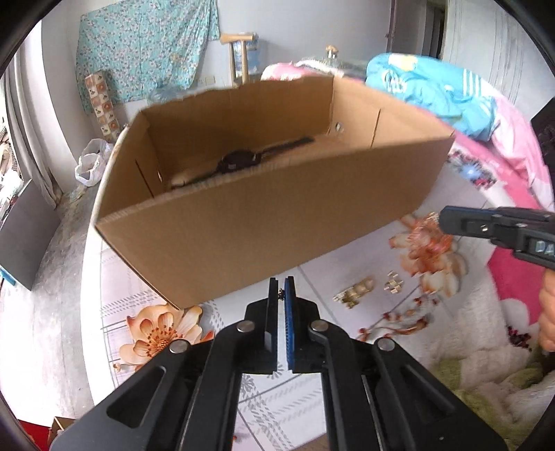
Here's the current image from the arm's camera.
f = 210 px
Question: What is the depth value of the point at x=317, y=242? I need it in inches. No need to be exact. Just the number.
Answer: 7

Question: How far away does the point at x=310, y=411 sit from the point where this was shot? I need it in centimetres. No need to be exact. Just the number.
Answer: 11

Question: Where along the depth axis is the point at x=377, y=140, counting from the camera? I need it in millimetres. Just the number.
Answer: 252

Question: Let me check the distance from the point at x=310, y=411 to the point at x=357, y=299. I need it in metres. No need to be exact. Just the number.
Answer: 0.10

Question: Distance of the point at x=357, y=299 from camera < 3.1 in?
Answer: No

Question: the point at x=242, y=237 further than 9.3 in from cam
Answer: No

